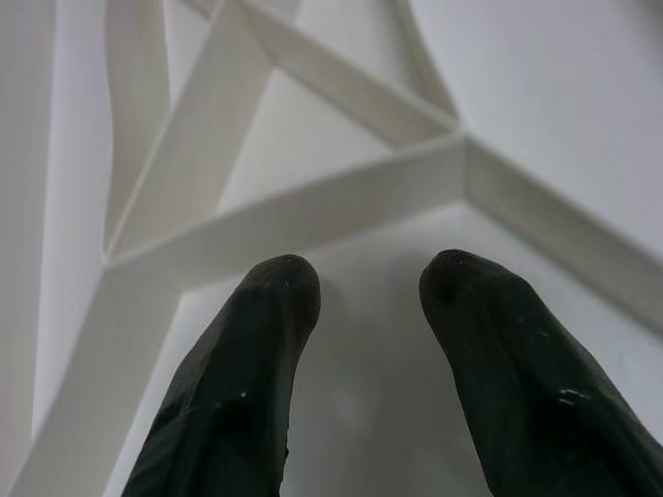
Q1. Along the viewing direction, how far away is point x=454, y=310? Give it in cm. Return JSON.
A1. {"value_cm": 8.1}

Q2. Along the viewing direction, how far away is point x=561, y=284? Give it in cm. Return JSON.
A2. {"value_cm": 10.1}

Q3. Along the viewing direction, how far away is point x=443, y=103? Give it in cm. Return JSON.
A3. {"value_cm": 11.1}

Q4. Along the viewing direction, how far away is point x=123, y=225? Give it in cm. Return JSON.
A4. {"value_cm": 13.6}

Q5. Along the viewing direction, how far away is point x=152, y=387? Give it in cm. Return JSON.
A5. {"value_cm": 14.3}

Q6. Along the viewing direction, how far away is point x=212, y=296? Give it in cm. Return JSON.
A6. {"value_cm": 14.1}

